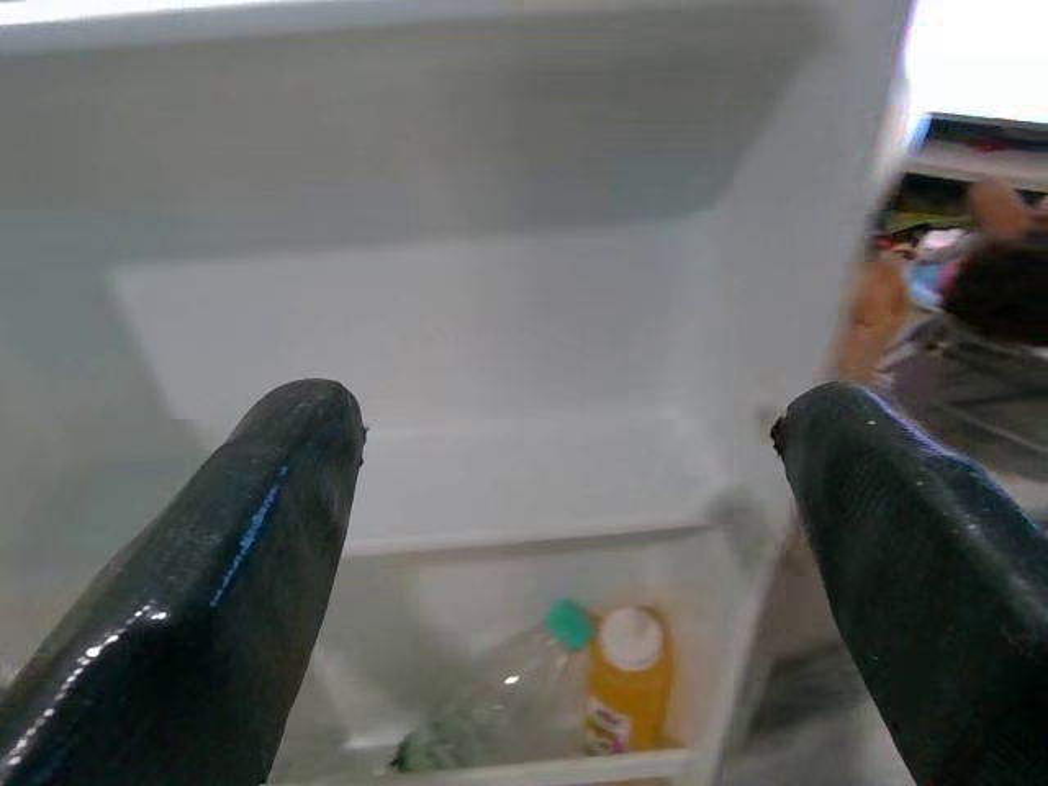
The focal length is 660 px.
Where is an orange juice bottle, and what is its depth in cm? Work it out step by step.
Pixel: (627, 680)
Endpoints: (588, 677), (673, 681)
Size in pixels = √((673 - 588)² + (681 - 677)²) = 85 px
Actual size ≈ 5.4 cm
Depth = focal length · actual size / size in pixels = 660 · 5.4 / 85 = 41.9 cm
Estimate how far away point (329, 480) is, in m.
0.09
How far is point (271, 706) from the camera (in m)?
0.07
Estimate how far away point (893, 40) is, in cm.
15.7
